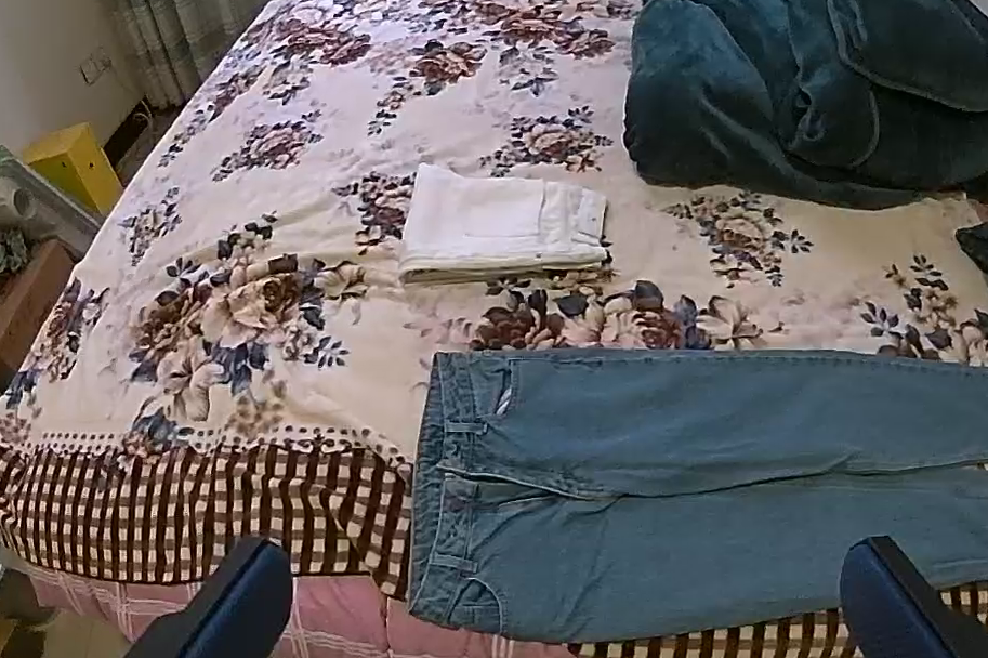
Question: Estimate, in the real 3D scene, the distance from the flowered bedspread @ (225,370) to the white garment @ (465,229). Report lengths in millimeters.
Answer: 430 millimeters

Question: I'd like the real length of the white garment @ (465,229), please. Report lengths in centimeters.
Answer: I'd say 31.5 centimeters.

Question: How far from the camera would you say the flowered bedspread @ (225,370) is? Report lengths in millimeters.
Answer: The camera is 886 millimeters from the flowered bedspread @ (225,370).

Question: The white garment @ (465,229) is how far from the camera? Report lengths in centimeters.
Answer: About 101.1 centimeters.

